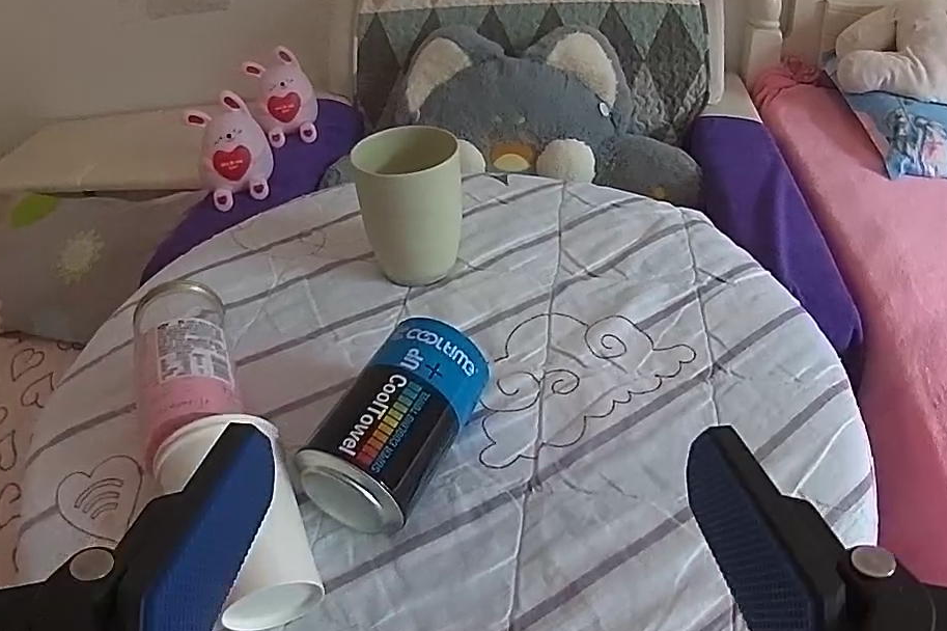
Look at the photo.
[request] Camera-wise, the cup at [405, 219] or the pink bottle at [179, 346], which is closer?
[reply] The pink bottle is closest.
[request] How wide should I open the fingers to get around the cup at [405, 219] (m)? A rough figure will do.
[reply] Approximately 0.07m.
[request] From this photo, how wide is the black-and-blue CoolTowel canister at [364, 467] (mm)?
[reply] The black-and-blue CoolTowel canister at [364, 467]: about 57mm.
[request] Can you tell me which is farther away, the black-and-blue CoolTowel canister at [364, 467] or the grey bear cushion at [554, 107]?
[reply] The grey bear cushion.
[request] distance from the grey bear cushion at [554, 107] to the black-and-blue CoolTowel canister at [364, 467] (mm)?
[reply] Around 834mm.
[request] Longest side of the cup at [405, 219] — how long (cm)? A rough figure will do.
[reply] I'd guess 12cm.
